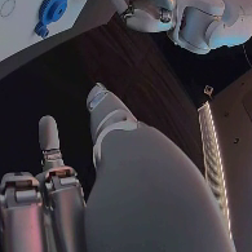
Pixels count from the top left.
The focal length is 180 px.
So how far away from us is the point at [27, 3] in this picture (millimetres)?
199 millimetres.
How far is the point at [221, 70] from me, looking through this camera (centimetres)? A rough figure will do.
261 centimetres.
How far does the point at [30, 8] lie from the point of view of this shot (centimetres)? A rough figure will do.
21 centimetres.
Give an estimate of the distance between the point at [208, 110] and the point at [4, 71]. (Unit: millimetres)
2885 millimetres.
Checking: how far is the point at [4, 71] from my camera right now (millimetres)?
282 millimetres.
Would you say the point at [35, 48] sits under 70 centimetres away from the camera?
Yes.
